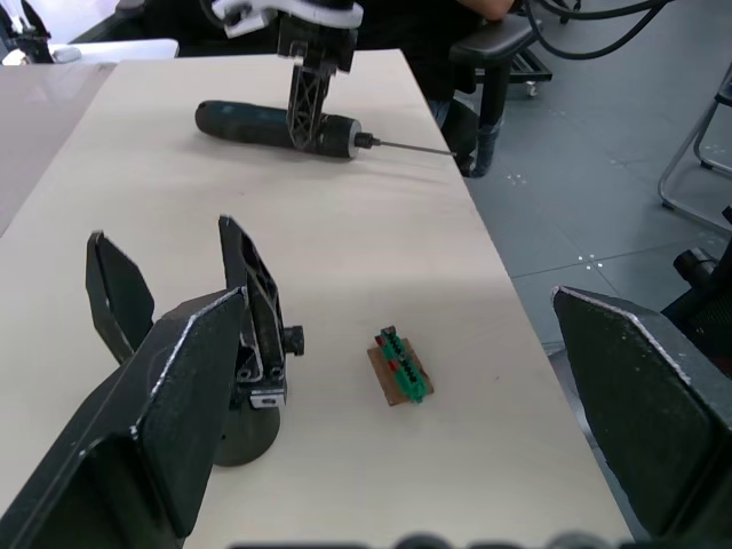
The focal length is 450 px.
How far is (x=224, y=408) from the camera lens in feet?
0.278

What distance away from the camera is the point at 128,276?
0.177m

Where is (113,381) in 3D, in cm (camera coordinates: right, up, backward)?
(-3.5, -1.6, -6.4)

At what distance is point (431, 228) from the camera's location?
0.366 meters

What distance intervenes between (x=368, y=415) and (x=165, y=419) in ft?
0.668

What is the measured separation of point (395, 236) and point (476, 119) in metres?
0.761

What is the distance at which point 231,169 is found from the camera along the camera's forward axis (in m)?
0.424

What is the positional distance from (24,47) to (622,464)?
1.200 metres

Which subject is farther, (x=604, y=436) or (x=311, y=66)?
(x=311, y=66)

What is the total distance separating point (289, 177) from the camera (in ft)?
1.362

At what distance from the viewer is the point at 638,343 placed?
0.236ft

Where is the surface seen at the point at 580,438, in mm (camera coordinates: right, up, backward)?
(117, -90, -242)

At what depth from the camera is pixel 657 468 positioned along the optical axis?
0.222 feet

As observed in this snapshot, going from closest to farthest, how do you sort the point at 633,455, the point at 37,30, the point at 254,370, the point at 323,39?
the point at 633,455 < the point at 254,370 < the point at 323,39 < the point at 37,30

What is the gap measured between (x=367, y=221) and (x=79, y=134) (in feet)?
1.084

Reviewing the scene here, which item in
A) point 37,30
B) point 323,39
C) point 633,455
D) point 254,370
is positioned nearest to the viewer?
point 633,455

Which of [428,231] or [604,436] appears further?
[428,231]

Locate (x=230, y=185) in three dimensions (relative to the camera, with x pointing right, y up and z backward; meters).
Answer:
(-0.119, 0.077, -0.406)

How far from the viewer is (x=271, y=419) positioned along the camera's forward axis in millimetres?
236

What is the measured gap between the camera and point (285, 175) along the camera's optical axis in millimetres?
418

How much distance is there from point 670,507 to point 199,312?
0.079 m
